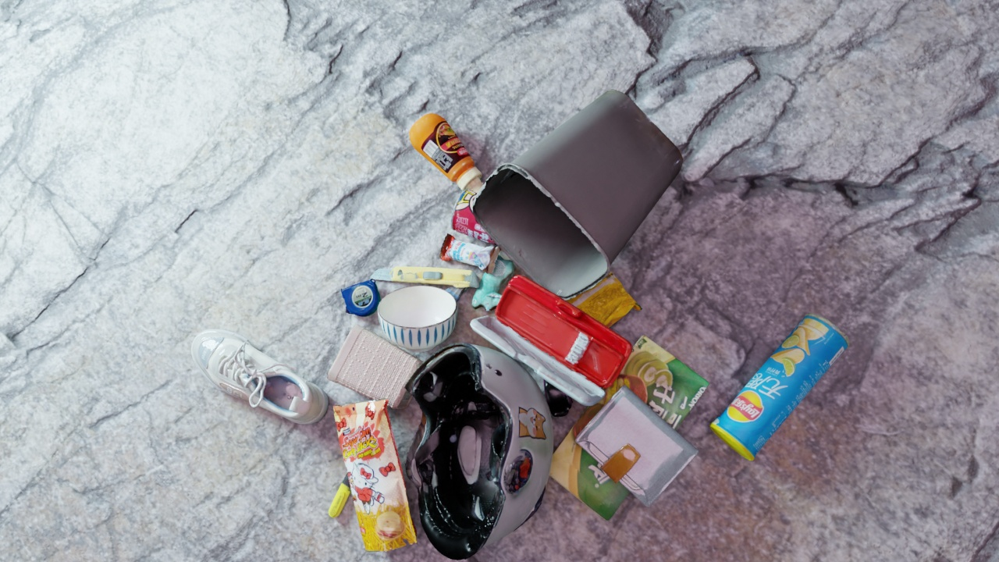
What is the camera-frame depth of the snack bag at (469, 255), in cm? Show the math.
Edges: (442, 245), (495, 260)
Real size across the view ≈ 8.5 cm
Size in the image = √((495 - 442)² + (260 - 245)²) = 55 px
Focal length ≈ 720 px
Depth = focal length × real size / size in the image = 720 × 8.5 / 55 = 111.3 cm
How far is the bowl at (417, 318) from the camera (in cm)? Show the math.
Edges: (377, 314), (457, 314)
Real size across the view ≈ 11.9 cm
Size in the image = 457 - 377 = 80 px
Depth = focal length × real size / size in the image = 720 × 11.9 / 80 = 107.1 cm
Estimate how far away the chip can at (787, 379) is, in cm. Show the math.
Edges: (833, 324), (728, 445)
Real size across the view ≈ 22.0 cm
Size in the image = √((833 - 728)² + (445 - 324)²) = 160 px
Depth = focal length × real size / size in the image = 720 × 22.0 / 160 = 99.0 cm
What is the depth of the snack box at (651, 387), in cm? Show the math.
Edges: (675, 356), (572, 495)
Real size across the view ≈ 24.2 cm
Size in the image = √((675 - 572)² + (495 - 356)²) = 173 px
Depth = focal length × real size / size in the image = 720 × 24.2 / 173 = 100.7 cm
